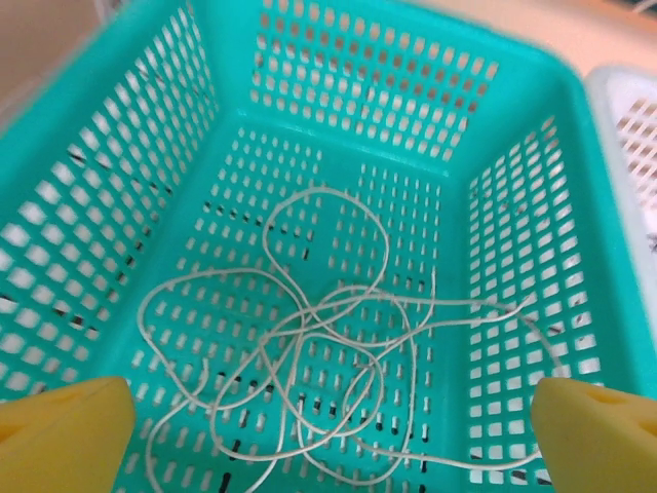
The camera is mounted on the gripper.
up or down, tool frame, gripper line to the teal basket located at x=339, y=72, how far
a. down 57 millimetres
b. up 57 millimetres
Answer: b
Tell me the along-axis distance from the gripper's tips to the teal basket located at x=339, y=72.
a. 75 millimetres
b. 248 millimetres
c. 136 millimetres
d. 41 millimetres
Answer: b
What's the left-right separation from the fingertips to the teal basket located at x=339, y=72?
Answer: Right 6 millimetres
